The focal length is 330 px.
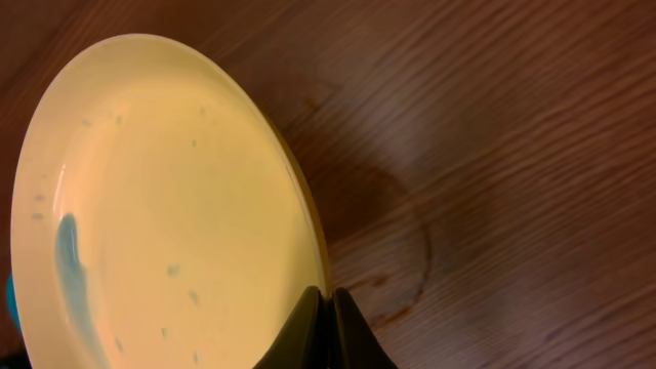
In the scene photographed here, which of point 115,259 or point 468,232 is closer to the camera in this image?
point 115,259

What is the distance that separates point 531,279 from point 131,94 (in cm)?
31.4

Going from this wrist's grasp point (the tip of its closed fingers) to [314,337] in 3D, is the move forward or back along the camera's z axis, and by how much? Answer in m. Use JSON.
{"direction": "back", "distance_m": 0.027}

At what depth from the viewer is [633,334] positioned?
0.26 metres

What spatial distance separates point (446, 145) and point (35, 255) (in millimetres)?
284

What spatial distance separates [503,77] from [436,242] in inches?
5.91

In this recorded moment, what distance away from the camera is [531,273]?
27.8 cm

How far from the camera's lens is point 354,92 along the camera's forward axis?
30.4cm

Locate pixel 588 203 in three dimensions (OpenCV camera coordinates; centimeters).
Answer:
(21.2, 1.6, 26.5)

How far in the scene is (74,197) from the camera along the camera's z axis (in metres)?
0.16

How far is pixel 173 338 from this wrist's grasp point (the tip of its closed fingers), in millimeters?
78

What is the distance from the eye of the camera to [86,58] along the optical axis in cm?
13.4

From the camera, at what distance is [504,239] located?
0.28 meters

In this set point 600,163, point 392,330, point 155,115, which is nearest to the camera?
point 155,115

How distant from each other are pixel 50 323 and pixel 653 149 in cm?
40.0

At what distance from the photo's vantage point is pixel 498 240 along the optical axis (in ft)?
0.93

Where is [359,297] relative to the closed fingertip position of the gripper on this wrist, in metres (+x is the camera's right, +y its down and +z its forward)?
(0.033, 0.074, 0.222)

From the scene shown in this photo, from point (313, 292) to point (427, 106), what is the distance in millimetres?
243

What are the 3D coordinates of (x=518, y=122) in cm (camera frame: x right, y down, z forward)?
(15.9, -5.0, 27.2)

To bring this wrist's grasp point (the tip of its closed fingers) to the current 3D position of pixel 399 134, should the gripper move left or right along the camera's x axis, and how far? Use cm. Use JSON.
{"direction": "right", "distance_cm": 6.6}

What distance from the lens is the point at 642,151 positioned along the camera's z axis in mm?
254

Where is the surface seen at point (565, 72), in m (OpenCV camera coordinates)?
(0.191, -0.088, 0.262)

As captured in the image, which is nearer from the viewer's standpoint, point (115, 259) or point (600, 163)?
point (115, 259)

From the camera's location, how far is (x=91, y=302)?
15.0cm

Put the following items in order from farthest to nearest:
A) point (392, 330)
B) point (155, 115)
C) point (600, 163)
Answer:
1. point (392, 330)
2. point (600, 163)
3. point (155, 115)

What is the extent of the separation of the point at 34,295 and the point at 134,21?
312 millimetres
